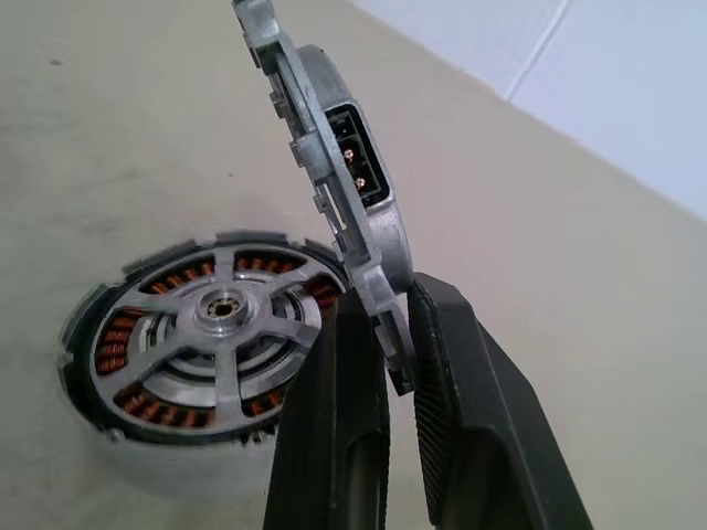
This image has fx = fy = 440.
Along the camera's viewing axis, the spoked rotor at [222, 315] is 136 mm out.
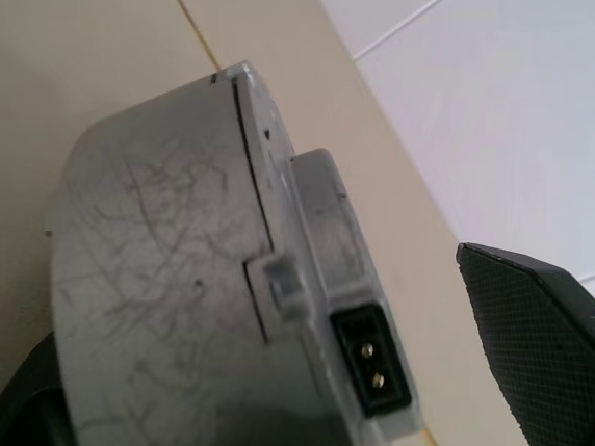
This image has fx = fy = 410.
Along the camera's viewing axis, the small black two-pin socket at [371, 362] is 63 mm out.
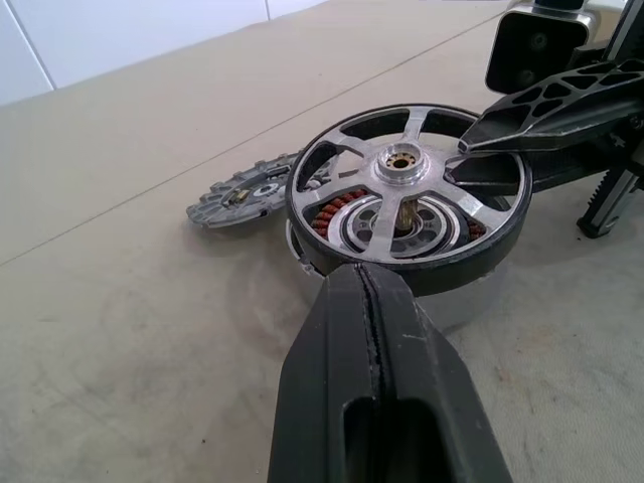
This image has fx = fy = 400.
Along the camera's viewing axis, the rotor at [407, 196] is 135 mm out.
